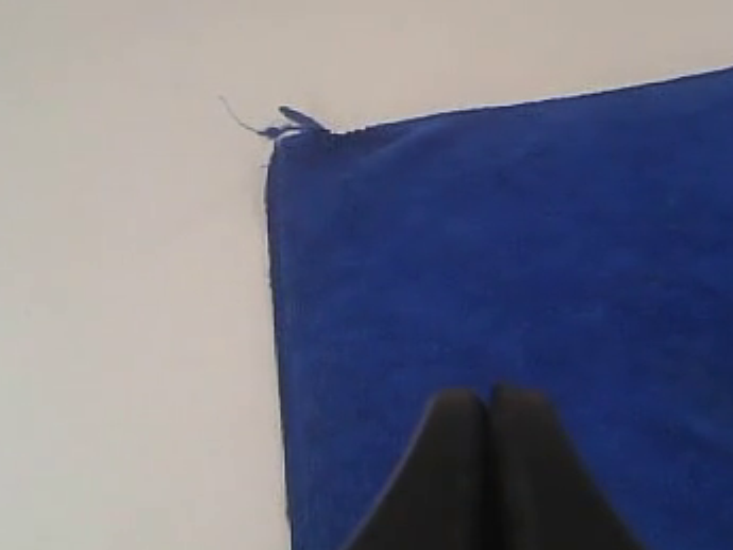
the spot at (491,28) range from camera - 20 in.
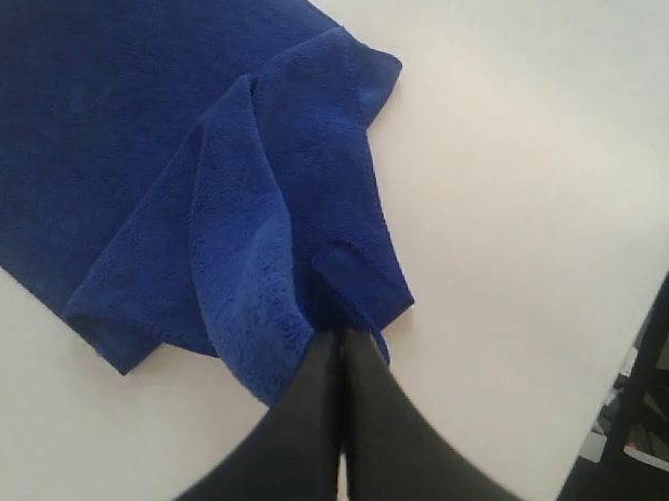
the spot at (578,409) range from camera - 14 in.
